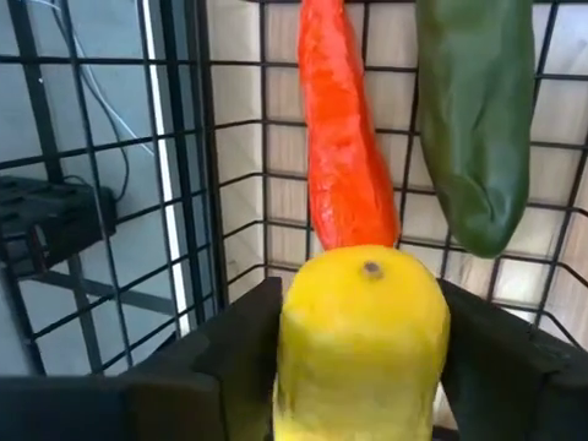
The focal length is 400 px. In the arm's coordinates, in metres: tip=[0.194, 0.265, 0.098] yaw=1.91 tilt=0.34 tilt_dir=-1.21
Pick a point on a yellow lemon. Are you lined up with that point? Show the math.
Yellow lemon: at (363, 337)
Where the gripper would land: (355, 293)
Offset right in the image ~ 0.010 m
Offset up in the image ~ 0.010 m, ignoring height (the point only appears below the landing spot because of the viewpoint)
Image right, in the arm's axes = (cos(yaw), sin(yaw)) = (cos(1.91), sin(1.91)) = (-0.333, 0.943)
Image up, in the arm's axes = (-sin(yaw), cos(yaw)) = (-0.943, -0.333)
Move = offset right * image right + offset up * image up = 0.010 * (-0.333, 0.943) + 0.010 * (-0.943, -0.333) = (-0.013, 0.006) m
Target = tip + move = (0.194, 0.265) + (-0.013, 0.006) = (0.181, 0.271) m
Distance to move = sqrt((-0.013)**2 + 0.006**2) = 0.014 m
Lined up (within 0.02 m)? 0.014 < 0.02, so yes
